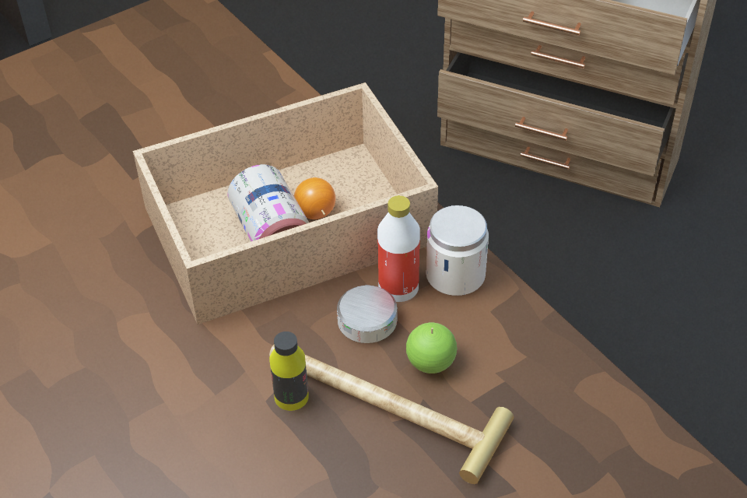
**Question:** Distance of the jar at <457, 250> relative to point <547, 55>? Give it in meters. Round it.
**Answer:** 1.2 m

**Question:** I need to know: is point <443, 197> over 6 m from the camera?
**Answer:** Nope

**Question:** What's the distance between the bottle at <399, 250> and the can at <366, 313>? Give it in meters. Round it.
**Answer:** 0.1 m

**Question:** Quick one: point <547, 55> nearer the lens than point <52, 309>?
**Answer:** Nope

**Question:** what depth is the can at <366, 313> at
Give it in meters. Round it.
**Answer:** 1.7 m

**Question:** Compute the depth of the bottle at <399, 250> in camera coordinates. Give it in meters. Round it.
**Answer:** 1.6 m

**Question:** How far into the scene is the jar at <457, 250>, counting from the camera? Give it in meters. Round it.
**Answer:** 1.7 m

